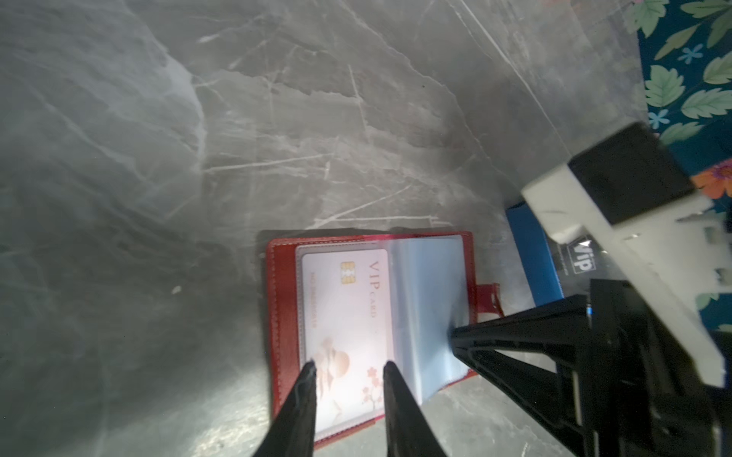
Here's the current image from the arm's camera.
Query: camera-relative depth of the blue tray @ (532, 254) versus the red stitched leather-look card holder @ (283, 317): farther or closer?
Result: Farther.
Query: From the camera's point of view, does the glossy whitish-pink chip card @ (344, 309) need to move closer or farther to get to the blue tray @ (532, 254)?
Result: Farther.
Query: Across the image, toward the glossy whitish-pink chip card @ (344, 309), which way does the blue tray @ (532, 254) need to go? Left or right?
Result: Left.
Query: In this photo, with respect to the blue tray @ (532, 254), does the red stitched leather-look card holder @ (283, 317) appear left or right?
Result: Left.
